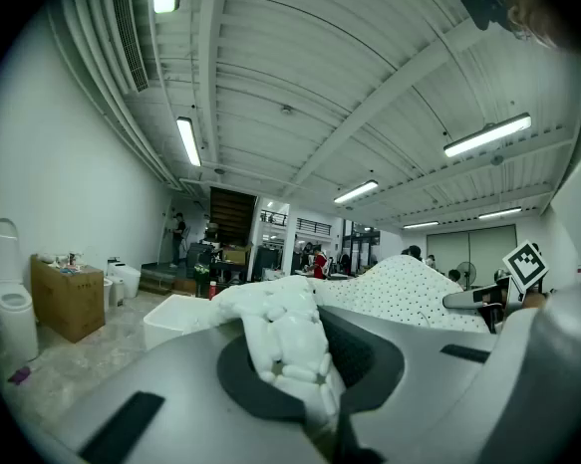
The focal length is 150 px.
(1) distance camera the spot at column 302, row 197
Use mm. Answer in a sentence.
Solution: The spot at column 302, row 197 is at a depth of 4124mm.
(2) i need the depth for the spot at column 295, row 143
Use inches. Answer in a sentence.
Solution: The range from the camera to the spot at column 295, row 143 is 85.8in.
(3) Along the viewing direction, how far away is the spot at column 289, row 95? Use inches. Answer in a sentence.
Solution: Along the camera's viewing axis, the spot at column 289, row 95 is 53.2in out.
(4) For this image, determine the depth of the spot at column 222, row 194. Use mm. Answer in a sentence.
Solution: From the lens, the spot at column 222, row 194 is about 4018mm away.
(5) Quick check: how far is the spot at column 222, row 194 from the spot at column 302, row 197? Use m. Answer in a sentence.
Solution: In the real scene, the spot at column 222, row 194 and the spot at column 302, row 197 are separated by 2.235m, point to point.
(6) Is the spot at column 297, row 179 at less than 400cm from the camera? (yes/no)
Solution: yes
